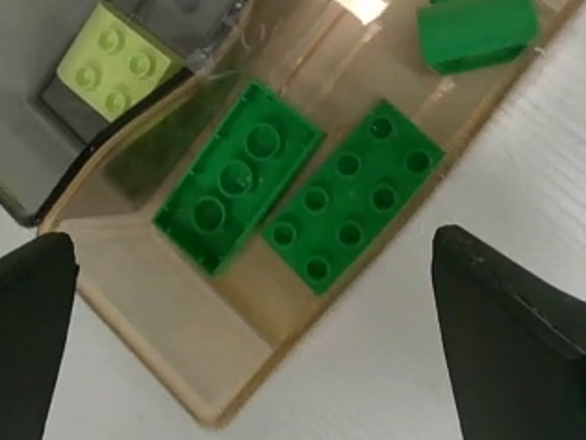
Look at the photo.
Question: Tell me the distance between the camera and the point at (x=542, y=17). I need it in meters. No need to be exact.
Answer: Its depth is about 0.22 meters.

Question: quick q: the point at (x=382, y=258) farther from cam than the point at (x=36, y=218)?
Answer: Yes.

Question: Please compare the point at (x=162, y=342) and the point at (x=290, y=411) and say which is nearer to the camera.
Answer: The point at (x=162, y=342) is nearer the lens.

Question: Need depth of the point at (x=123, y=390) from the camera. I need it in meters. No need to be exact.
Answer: Roughly 0.28 meters.

